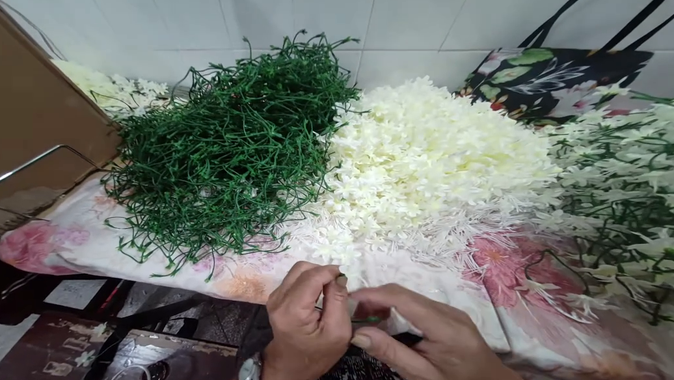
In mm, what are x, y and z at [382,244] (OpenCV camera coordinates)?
(56, 93, 274)

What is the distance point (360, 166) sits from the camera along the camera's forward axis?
1.029 feet

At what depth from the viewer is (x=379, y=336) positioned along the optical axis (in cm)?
13.6

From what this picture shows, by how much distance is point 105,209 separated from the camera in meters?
0.251

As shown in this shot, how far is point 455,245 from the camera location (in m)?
0.274

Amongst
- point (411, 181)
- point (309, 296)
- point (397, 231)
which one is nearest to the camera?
point (309, 296)

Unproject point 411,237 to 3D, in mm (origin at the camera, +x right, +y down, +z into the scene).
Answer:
(91, 81, 279)

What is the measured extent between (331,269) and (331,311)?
0.038m

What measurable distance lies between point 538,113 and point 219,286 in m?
0.652

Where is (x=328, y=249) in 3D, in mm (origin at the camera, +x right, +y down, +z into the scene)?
(-10, 96, 246)

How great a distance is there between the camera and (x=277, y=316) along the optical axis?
12.4 centimetres

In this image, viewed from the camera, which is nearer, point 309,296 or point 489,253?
point 309,296

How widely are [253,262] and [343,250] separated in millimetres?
113

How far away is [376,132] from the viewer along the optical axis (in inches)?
13.63

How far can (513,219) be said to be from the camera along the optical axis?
0.314m

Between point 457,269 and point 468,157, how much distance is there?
17.6cm

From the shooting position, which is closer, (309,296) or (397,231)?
(309,296)

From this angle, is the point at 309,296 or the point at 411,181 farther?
the point at 411,181

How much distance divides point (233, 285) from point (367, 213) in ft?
0.671

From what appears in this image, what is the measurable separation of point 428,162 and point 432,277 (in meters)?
0.182

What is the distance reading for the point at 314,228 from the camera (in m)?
0.271

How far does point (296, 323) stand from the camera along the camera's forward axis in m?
0.122

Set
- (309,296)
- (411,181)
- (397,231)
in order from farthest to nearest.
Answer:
(411,181), (397,231), (309,296)
